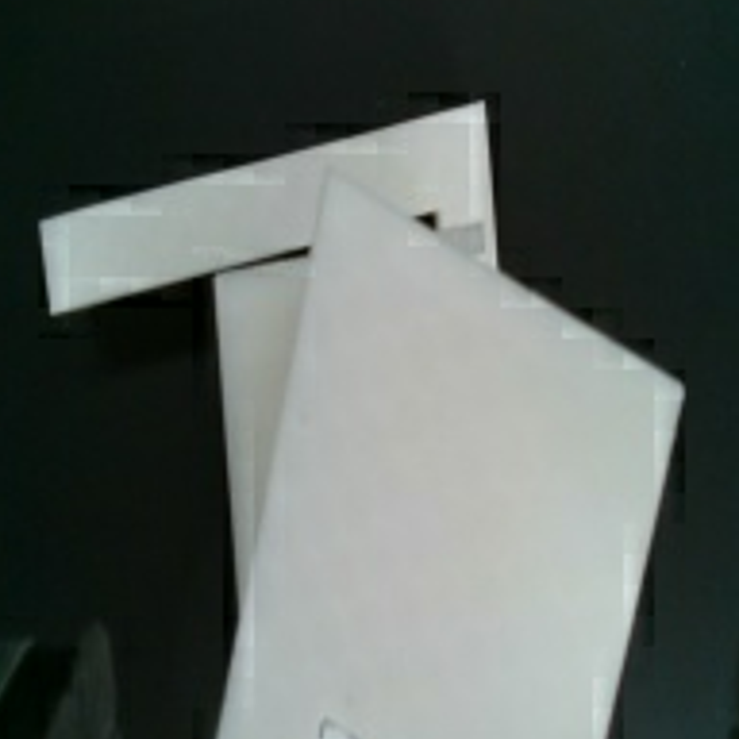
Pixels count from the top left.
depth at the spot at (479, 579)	9.5 cm
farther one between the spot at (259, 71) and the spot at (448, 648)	the spot at (259, 71)
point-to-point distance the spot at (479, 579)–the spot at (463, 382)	1.7 cm
